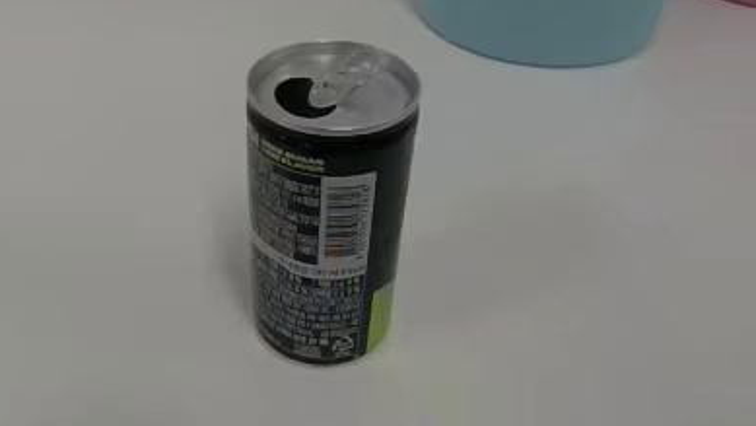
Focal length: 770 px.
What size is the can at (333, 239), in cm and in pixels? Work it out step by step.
Physical span ≈ 11.1 cm
Edge pixels: (333, 41), (333, 362)
Span in the image = 362 - 41 = 321 px
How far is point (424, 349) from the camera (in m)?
0.283
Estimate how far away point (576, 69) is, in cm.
44.2
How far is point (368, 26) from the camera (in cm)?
48.1
